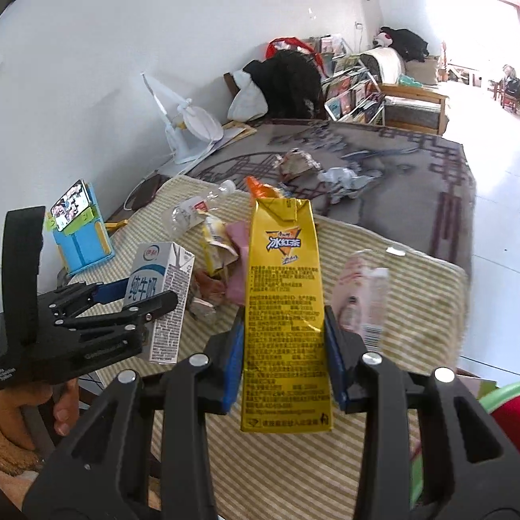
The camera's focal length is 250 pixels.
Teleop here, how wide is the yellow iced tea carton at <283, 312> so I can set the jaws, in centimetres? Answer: 3.7 centimetres
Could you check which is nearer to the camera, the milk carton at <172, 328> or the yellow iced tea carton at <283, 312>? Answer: The yellow iced tea carton
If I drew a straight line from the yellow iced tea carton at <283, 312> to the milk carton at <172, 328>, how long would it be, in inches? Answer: 5.3 inches
